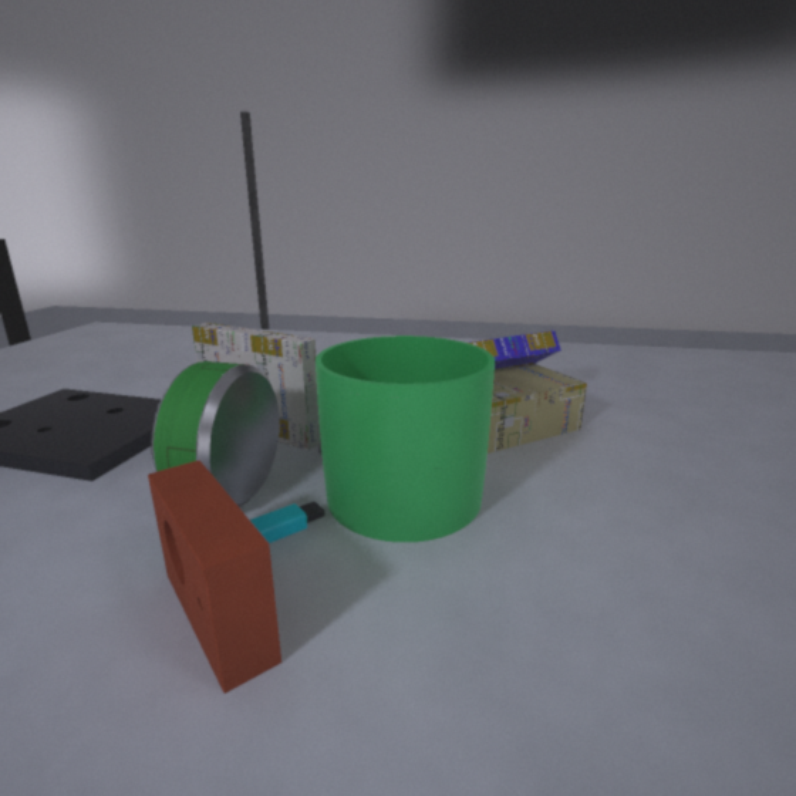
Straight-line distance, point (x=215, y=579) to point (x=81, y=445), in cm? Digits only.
24.7

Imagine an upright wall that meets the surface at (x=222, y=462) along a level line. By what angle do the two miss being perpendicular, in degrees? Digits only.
90

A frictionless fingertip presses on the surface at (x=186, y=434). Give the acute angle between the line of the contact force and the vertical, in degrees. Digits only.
65

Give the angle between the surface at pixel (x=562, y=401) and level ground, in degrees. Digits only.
90

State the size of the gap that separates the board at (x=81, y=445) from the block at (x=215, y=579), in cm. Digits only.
12.7

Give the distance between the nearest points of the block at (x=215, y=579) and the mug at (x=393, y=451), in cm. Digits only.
6.5

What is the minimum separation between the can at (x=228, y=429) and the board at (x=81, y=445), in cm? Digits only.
8.0

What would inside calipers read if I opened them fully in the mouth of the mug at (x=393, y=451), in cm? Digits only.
9.3

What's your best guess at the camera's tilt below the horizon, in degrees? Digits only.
21

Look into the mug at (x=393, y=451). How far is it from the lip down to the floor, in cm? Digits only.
8.4

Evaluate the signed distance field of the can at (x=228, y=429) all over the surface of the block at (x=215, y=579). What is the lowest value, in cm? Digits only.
1.7

